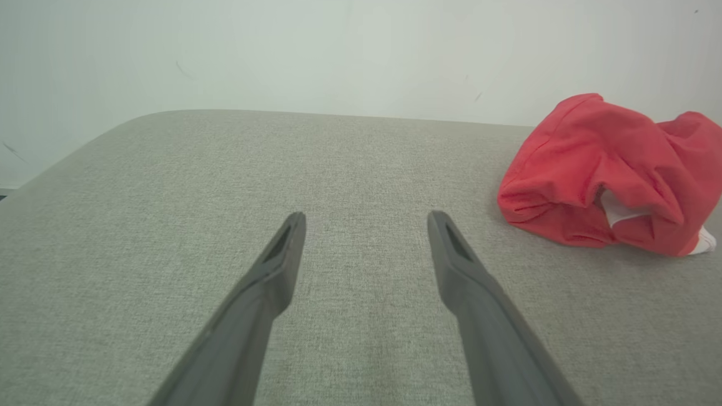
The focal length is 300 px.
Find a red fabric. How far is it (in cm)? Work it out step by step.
Position in the image: (597, 148)
Opposite edges: (600, 246), (626, 109)
Apparent size = sqrt((626 - 600)^2 + (246 - 109)^2) = 139 px
True size: about 10.2 cm
Depth = focal length * true size / apparent size = 300 * 10.2 / 139 = 22.0 cm
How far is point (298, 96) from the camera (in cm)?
59.9
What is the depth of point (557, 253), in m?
0.23
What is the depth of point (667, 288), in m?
0.21
